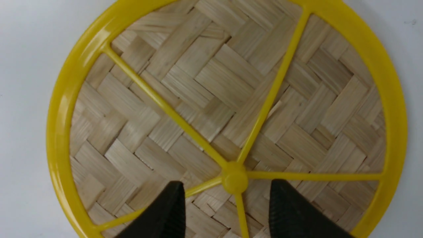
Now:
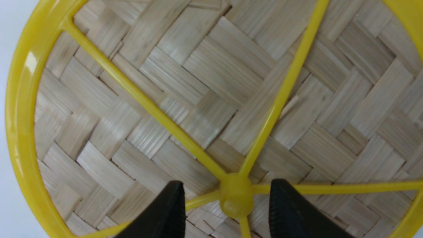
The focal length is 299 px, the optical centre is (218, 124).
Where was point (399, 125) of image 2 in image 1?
[358, 127]
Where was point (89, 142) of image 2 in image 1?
[117, 140]
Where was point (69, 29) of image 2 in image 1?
[107, 51]
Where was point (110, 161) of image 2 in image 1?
[133, 154]
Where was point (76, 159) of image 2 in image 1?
[104, 154]
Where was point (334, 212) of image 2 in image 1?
[312, 197]
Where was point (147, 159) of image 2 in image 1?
[164, 152]
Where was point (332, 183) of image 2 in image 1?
[309, 172]
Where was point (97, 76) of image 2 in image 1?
[127, 87]
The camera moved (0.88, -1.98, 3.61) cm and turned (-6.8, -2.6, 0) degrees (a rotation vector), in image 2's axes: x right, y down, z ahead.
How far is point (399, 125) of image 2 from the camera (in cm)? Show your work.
Match in image 1: (358, 127)
Lens distortion: small
With the camera's turn undone = (358, 127) rotated by (6.8, 2.6, 0) degrees = (376, 91)
Parallax in y = 91 - 125 = -34 px
Pixels from centre = 91 - 124 = -33 px
Depth = (focal length * move down - pixels from centre * move ahead) / parallax = (299 * (-1.98) - (-33) * 3.61) / (-34) = (-592.02 - (-119.13)) / (-34) = -472.89 / (-34) = 13.9 cm
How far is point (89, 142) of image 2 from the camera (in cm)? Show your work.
Match in image 1: (117, 140)
Lens distortion: small
With the camera's turn undone = (117, 140) rotated by (6.8, 2.6, 0) degrees = (132, 104)
Parallax in x = 132 - 89 = 43 px
Pixels from centre = 132 - 218 = -86 px
Depth = (focal length * move right - pixels from centre * move ahead) / parallax = (299 * 0.88 - (-86) * 3.61) / 43 = (263.12 - (-310.46)) / 43 = 573.58 / 43 = 13.3 cm
